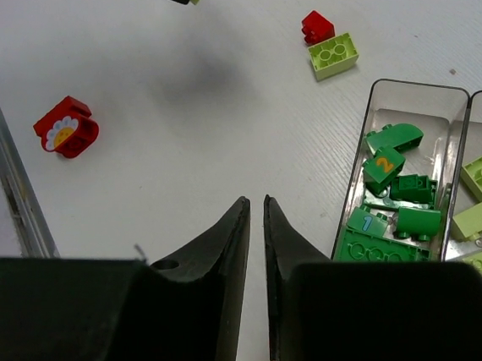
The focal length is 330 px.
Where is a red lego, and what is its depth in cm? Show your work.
Location: (66, 131)
Edge pixels: (45, 149), (90, 110)
Size in the image = sqrt((90 - 45)^2 + (149 - 110)^2) = 60 px
Physical size: about 7.3 cm
Distance = focal length * physical size / size in the image = 330 * 7.3 / 60 = 40.1 cm
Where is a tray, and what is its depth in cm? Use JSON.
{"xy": [436, 108], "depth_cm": 30.9}
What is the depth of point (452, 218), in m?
0.27
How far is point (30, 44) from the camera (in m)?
0.52
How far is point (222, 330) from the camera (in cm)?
8.2
